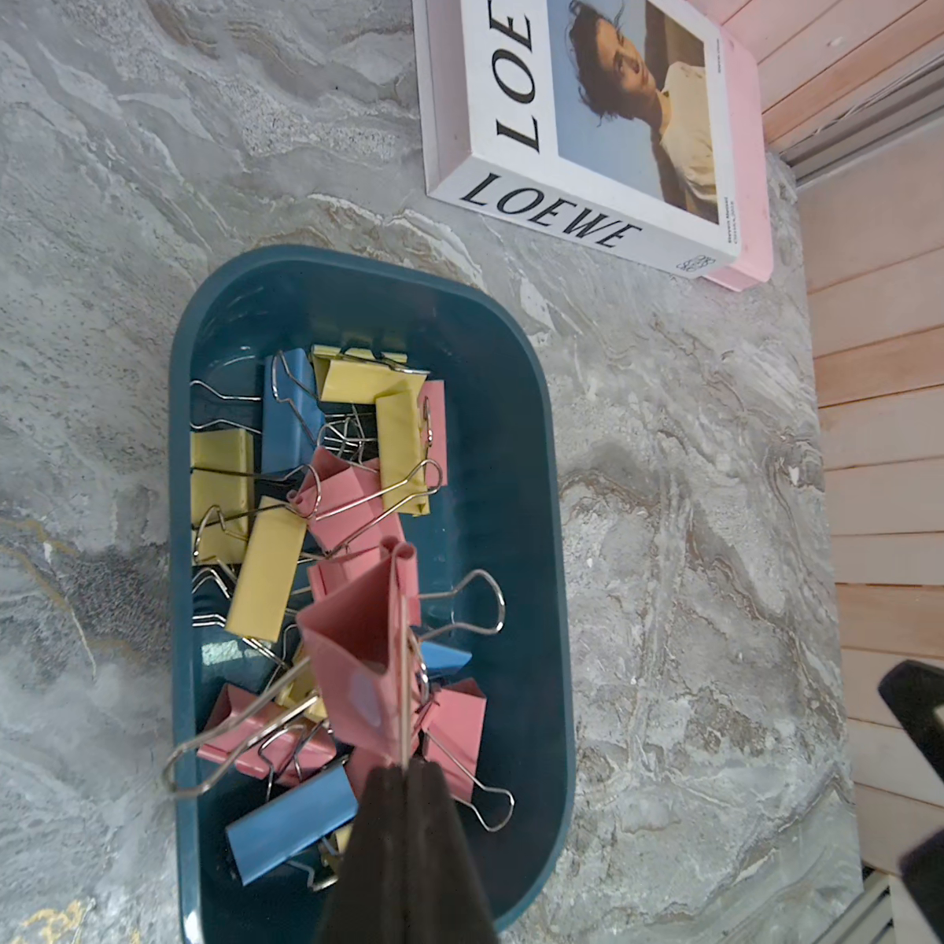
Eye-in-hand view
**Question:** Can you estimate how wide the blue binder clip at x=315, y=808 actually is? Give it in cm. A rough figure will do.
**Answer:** 2 centimetres

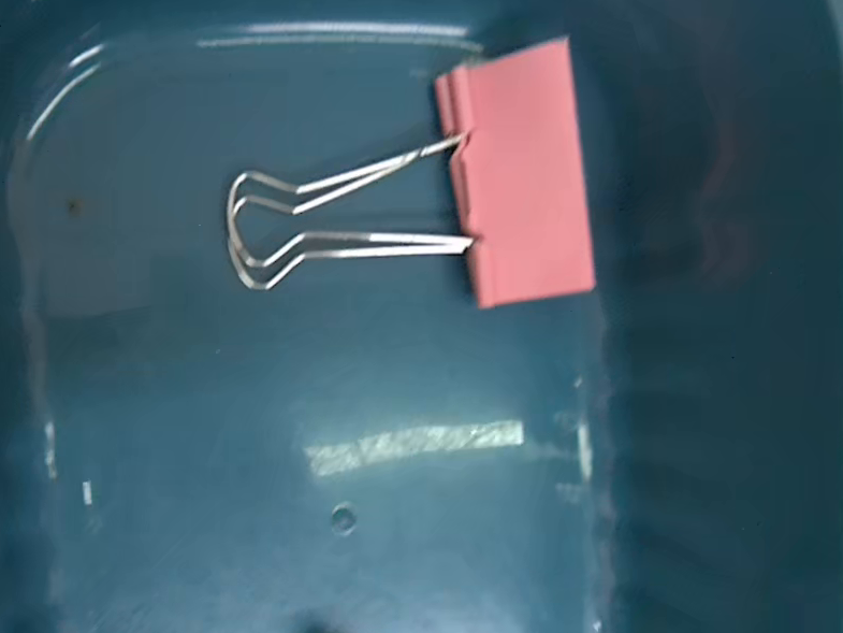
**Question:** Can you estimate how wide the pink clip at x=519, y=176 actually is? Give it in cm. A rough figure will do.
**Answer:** 3 centimetres

